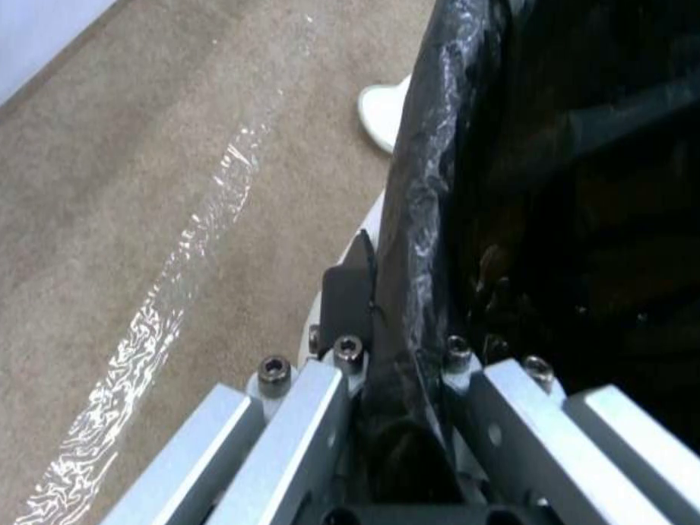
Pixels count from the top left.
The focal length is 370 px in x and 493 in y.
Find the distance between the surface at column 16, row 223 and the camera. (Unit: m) Roughly 0.393m.
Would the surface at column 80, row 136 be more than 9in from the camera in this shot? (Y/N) Y.
